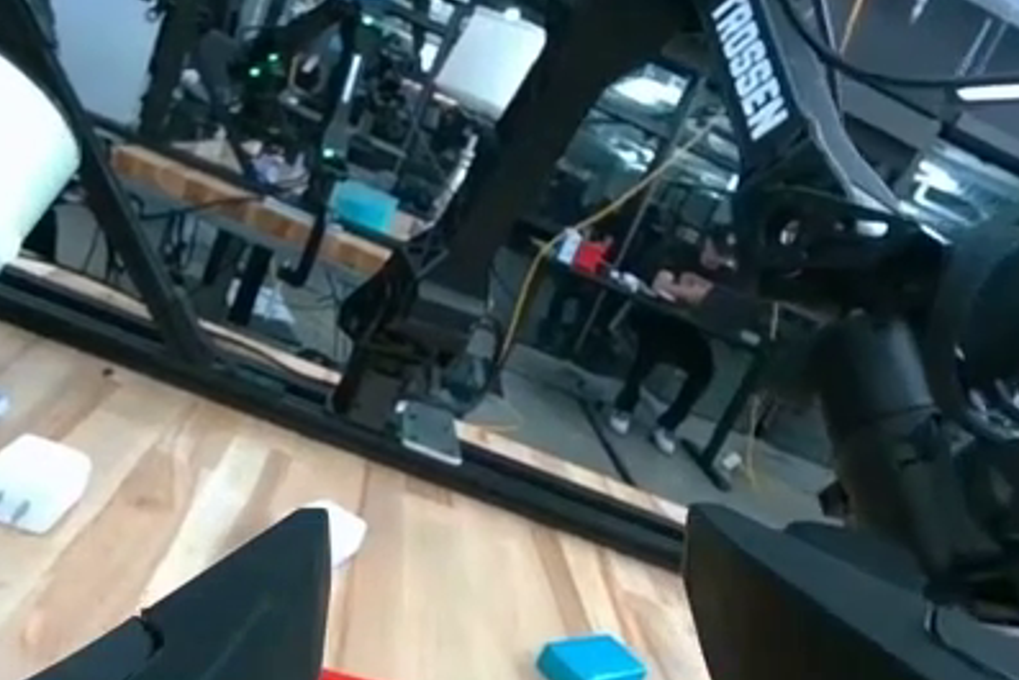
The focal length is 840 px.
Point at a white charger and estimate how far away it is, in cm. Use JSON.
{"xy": [32, 478], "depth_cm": 39.9}
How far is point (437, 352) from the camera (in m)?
0.65
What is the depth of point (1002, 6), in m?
3.81
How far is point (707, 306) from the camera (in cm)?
419.1
